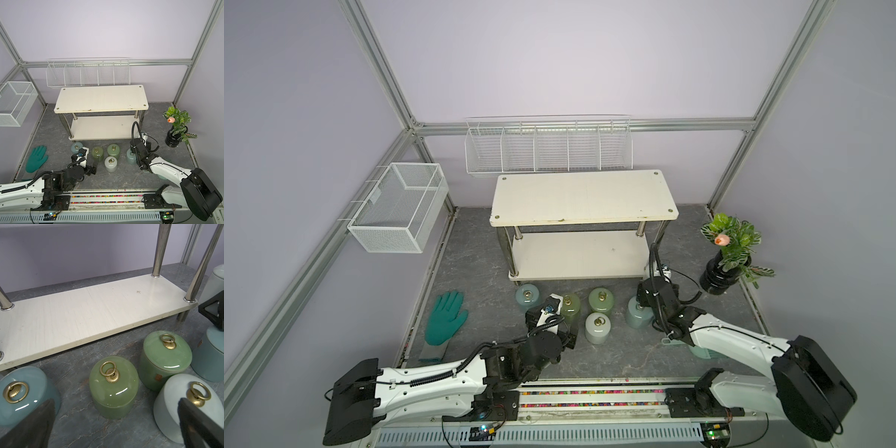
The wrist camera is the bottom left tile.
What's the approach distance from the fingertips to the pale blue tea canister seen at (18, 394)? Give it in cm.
5.1
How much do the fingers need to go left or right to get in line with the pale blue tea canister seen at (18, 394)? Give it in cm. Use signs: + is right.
-12.5
